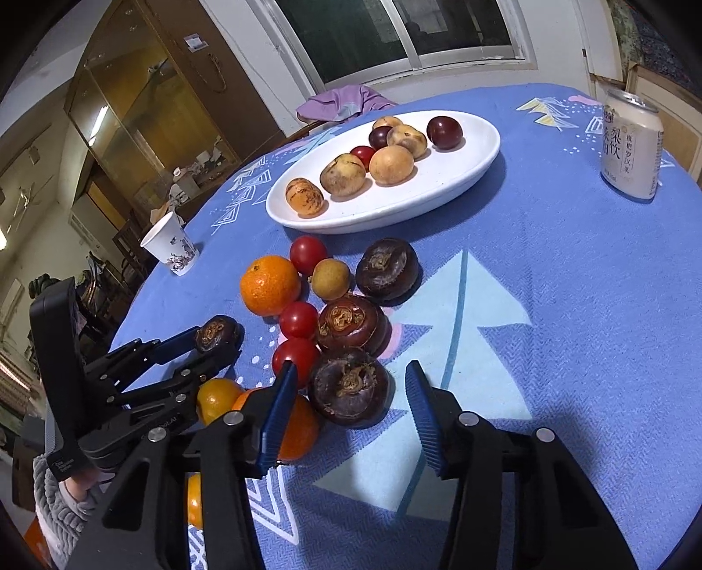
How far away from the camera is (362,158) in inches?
10.59

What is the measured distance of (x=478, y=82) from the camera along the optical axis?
32.77 inches

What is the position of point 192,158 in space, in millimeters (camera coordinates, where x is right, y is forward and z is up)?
(-1030, 1338, 903)

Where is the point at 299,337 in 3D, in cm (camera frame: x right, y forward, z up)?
(-3.1, 15.5, -2.3)

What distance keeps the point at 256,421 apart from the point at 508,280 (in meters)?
0.151

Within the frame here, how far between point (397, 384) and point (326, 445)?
0.168ft

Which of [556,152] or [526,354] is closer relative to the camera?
[526,354]

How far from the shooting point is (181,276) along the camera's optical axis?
35.6 centimetres

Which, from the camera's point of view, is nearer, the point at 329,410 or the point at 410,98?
the point at 329,410

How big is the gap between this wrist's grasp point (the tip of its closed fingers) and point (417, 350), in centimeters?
3.9

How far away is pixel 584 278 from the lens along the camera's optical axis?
121 millimetres

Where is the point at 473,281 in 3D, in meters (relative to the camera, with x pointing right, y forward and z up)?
(0.074, 0.155, 0.011)

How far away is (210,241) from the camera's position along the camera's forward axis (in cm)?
38.8

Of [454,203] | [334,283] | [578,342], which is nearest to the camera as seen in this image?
[578,342]

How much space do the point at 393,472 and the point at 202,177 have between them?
1.656 m

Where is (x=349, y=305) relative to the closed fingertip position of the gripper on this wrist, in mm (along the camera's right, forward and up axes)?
(-3, 26, 33)

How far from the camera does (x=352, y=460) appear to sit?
0.120 m

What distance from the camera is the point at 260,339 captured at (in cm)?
20.1

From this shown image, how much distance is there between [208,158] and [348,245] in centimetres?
165.3

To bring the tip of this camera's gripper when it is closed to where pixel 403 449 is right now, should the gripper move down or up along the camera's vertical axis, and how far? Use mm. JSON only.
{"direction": "down", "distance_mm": 36}

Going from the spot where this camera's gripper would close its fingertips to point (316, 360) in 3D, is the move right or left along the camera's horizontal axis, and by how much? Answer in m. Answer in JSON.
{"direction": "left", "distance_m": 0.020}

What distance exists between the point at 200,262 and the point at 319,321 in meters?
0.291

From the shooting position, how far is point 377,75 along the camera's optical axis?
1031 millimetres

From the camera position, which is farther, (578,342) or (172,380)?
(172,380)

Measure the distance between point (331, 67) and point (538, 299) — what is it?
1565 mm

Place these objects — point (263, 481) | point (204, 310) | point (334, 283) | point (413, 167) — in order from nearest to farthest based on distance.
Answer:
point (263, 481) < point (334, 283) < point (413, 167) < point (204, 310)

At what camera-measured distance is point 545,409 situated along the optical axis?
0.311 feet
